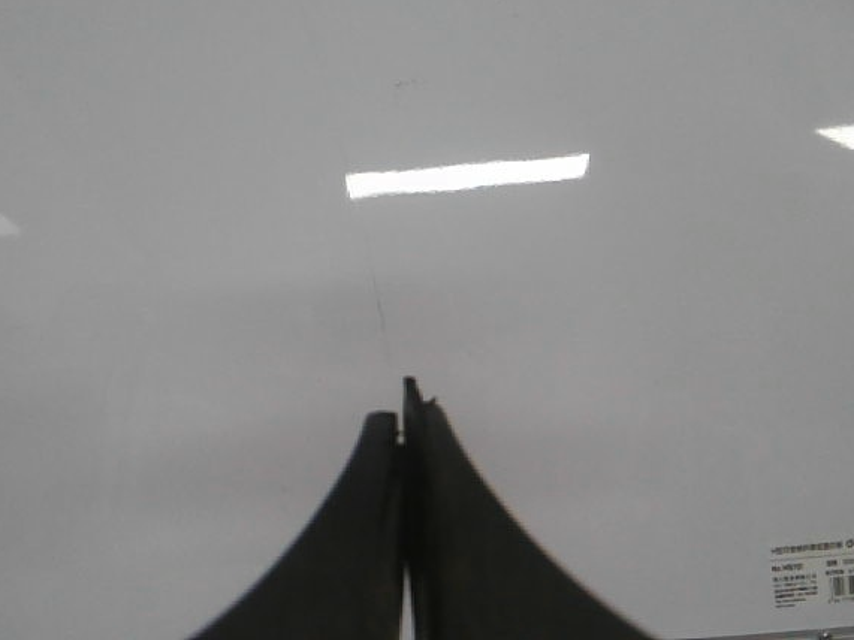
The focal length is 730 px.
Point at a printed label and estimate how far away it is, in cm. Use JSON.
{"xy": [818, 574], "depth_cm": 31.9}
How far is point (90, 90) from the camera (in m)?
0.31
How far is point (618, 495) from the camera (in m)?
0.32
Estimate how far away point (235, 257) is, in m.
0.32
